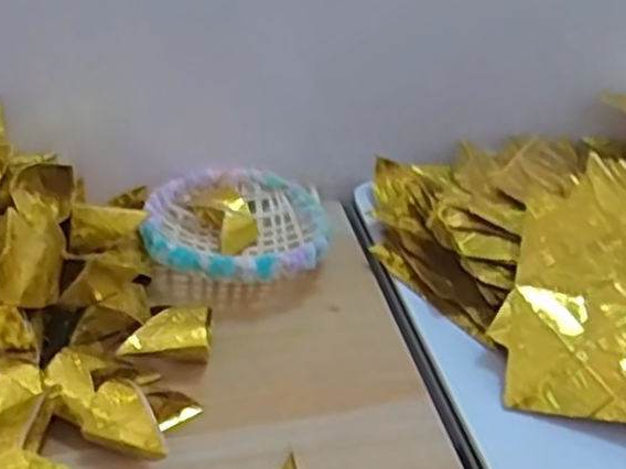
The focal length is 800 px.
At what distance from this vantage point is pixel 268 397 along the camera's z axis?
438 mm

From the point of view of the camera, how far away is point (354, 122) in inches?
40.84

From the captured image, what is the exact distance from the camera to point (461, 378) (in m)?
0.451

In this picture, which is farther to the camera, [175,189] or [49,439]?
[175,189]

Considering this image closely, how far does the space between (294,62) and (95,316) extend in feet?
2.175

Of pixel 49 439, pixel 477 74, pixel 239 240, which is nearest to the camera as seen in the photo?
pixel 49 439

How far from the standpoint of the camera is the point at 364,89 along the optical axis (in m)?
1.012

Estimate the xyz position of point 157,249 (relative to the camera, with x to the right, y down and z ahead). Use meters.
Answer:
(-0.094, 0.009, 0.481)

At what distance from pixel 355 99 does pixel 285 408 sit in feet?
2.142

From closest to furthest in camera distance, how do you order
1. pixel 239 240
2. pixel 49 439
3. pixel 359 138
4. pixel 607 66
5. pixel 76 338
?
pixel 49 439
pixel 76 338
pixel 239 240
pixel 607 66
pixel 359 138

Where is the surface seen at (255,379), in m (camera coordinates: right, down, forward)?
(-0.032, 0.081, 0.448)

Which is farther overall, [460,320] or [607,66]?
[607,66]

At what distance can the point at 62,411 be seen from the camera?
40.1cm

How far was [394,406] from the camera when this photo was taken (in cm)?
43.4

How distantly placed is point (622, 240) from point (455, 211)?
10.1 cm

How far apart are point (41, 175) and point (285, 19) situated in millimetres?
609

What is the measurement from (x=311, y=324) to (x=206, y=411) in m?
0.092

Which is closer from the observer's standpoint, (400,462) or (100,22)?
(400,462)

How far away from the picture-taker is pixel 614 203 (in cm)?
50.2

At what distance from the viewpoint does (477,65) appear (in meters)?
0.889

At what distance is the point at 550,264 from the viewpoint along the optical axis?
465 millimetres

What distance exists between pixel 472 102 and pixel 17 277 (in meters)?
0.631

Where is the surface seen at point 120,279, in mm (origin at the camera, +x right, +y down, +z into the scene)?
(-110, 26, 457)
